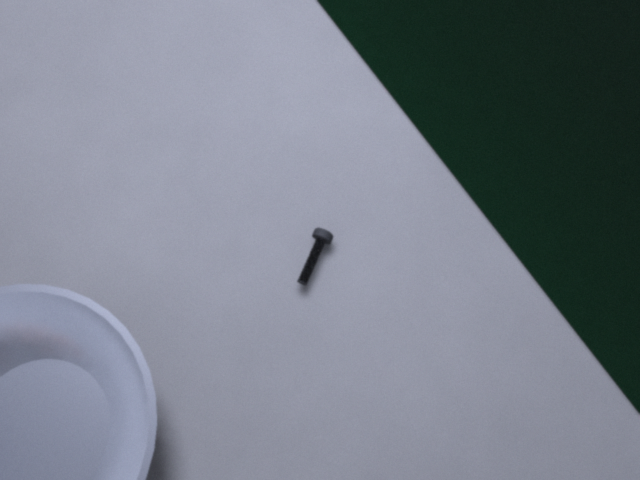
1. From where the camera sits, does the point at <251, 108> lie nearer than the point at <9, 411>? (Y/N)
N
2. From where the camera sits, does the bolt at <315, 253> lie nearer than the point at <134, 454>? (Y/N)
N
3. In three-dimensional space, how far apart are the bolt at <315, 253> and the point at <104, 346>, in mm?
97mm
4. Distance of the point at <104, 346> from the lens, in mm?
249mm
